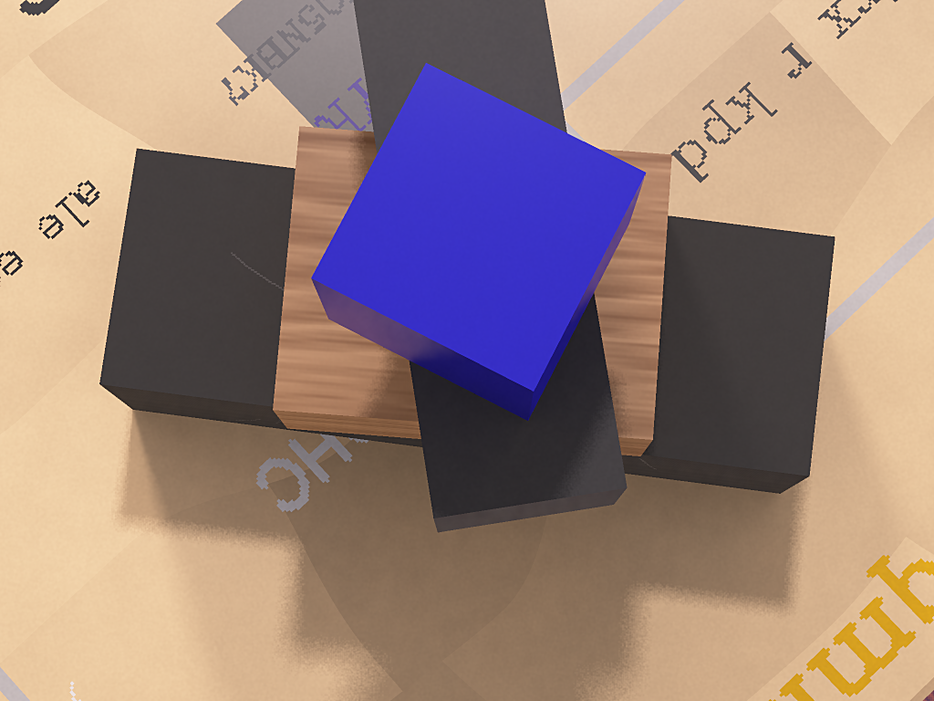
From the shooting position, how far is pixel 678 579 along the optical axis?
40.9cm

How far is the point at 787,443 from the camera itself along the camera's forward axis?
1.231ft

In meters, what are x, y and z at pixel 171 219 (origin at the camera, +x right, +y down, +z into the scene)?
(-0.053, -0.023, 0.382)

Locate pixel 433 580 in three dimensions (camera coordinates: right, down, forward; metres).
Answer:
(-0.006, 0.044, 0.409)

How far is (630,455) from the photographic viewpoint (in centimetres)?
37.4

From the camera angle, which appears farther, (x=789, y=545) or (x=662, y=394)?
(x=789, y=545)

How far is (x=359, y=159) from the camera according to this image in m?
0.36

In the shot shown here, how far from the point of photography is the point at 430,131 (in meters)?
0.29

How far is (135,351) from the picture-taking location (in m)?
0.38

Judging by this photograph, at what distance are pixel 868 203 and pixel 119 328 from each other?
0.487ft

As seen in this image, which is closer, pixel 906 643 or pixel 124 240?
pixel 124 240

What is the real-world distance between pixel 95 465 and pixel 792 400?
13.5 cm

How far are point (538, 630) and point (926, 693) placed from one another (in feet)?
0.24

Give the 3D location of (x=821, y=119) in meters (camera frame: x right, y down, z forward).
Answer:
(0.070, -0.046, 0.422)

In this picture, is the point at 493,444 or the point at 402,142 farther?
the point at 493,444

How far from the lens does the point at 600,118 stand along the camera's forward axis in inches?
16.62

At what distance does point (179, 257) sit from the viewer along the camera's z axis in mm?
381

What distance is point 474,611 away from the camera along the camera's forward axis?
0.41m

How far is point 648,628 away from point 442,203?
5.71 inches

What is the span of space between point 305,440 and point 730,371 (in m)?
0.09

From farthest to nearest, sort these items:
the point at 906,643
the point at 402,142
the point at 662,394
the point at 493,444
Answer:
the point at 906,643 → the point at 662,394 → the point at 493,444 → the point at 402,142

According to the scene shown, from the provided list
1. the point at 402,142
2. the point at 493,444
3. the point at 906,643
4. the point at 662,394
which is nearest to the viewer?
the point at 402,142

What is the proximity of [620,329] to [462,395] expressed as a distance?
44mm
